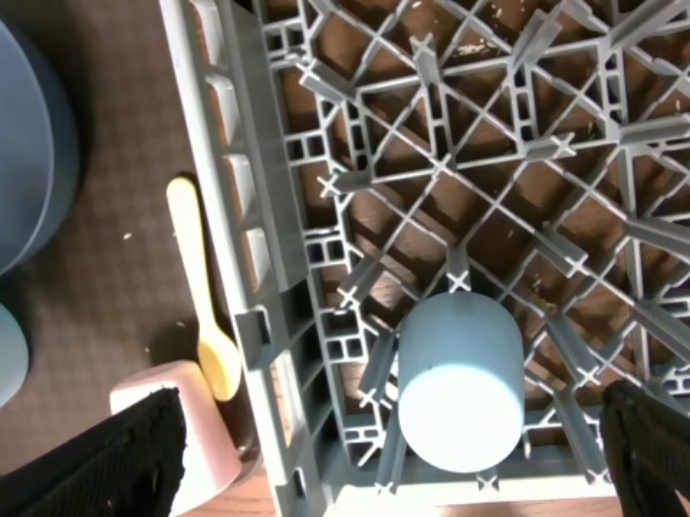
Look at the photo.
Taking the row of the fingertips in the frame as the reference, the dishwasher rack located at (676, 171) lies above it.
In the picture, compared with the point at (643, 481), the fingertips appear higher.
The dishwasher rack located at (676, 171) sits 25 centimeters from the gripper's fingertips.
